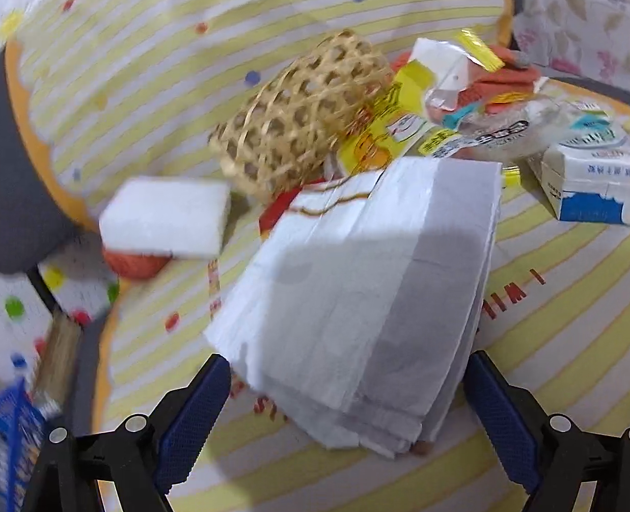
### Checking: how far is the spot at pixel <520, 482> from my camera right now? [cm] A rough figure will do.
5

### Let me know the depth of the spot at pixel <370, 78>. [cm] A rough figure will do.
19

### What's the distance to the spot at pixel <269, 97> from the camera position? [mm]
203

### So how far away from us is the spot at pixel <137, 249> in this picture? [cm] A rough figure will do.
22

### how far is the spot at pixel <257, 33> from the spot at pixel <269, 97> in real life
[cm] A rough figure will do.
9

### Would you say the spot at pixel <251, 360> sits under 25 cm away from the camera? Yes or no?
Yes

